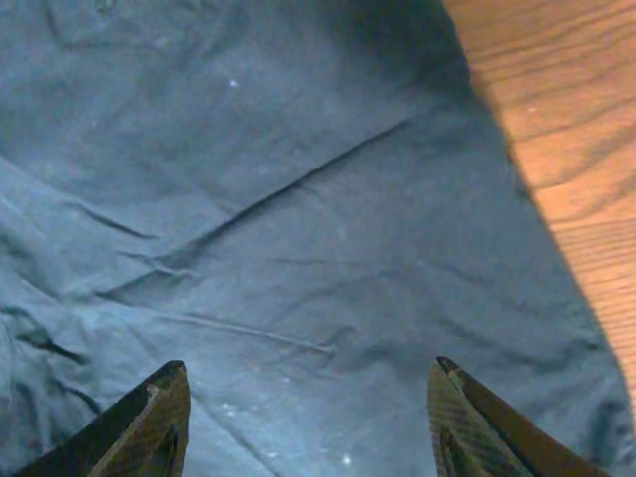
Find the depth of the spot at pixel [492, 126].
about 21.2 cm
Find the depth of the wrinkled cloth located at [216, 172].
about 21.8 cm
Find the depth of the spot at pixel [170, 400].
about 8.3 cm
